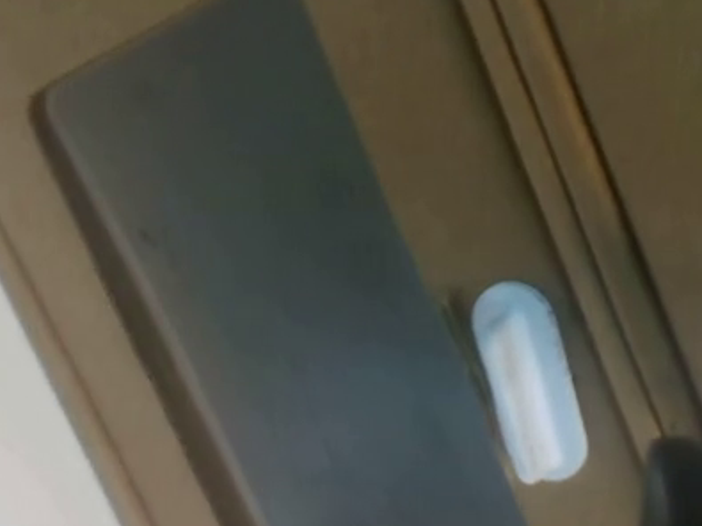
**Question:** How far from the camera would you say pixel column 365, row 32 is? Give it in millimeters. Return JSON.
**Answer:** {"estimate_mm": 185}

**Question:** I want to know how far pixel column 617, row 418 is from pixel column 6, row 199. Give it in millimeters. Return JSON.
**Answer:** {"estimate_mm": 141}

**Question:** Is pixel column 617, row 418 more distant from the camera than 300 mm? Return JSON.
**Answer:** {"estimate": false}

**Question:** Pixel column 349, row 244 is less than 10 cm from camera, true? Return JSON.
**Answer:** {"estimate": false}

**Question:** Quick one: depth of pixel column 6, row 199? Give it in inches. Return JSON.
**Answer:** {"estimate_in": 10}

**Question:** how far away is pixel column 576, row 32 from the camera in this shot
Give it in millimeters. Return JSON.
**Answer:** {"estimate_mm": 165}

